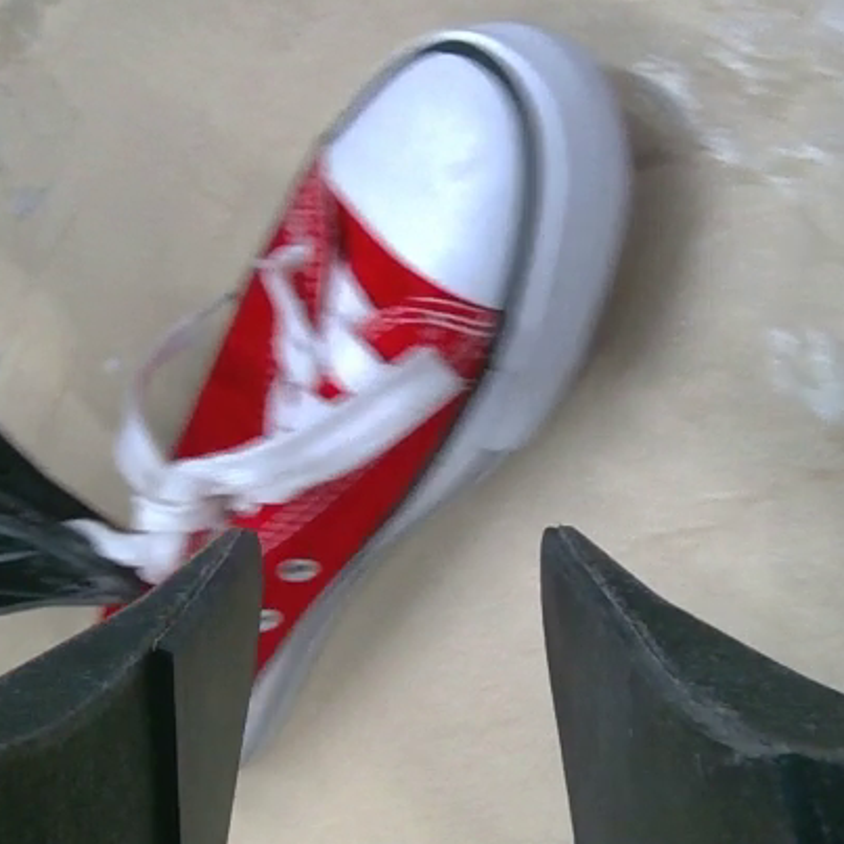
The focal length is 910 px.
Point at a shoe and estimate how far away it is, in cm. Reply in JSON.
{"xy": [413, 308], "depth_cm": 19.2}
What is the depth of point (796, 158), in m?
0.189
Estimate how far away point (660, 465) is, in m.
0.211
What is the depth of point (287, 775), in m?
0.290
